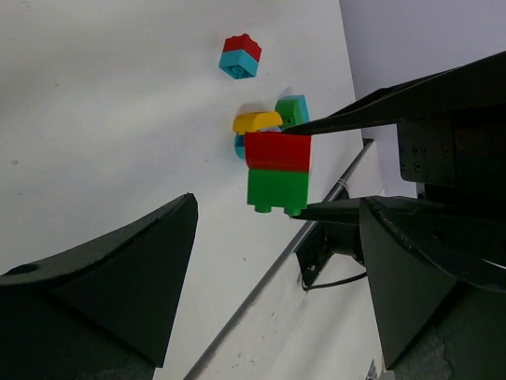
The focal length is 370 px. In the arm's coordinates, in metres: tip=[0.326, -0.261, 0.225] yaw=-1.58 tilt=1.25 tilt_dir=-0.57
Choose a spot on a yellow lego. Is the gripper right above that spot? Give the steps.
Yellow lego: at (251, 122)
Where the gripper would land: (36, 187)
Gap right in the picture ≈ 0.214 m
Gap up in the picture ≈ 0.074 m
Picture right, in the arm's axes = (cos(yaw), sin(yaw)) = (cos(-1.58), sin(-1.58)) = (-0.009, -1.000)
Picture up, in the arm's axes = (-sin(yaw), cos(yaw)) = (1.000, -0.009)
Move = gap right * picture right + gap up * picture up = 0.214 * (-0.009, -1.000) + 0.074 * (1.000, -0.009) = (0.072, -0.215) m
Goal = tip + move = (0.326, -0.261) + (0.072, -0.215) = (0.398, -0.476) m
Distance to move = sqrt(0.072^2 + (-0.215)^2) = 0.227 m
Lined up (within 0.02 m)? 0.227 >= 0.02, so no
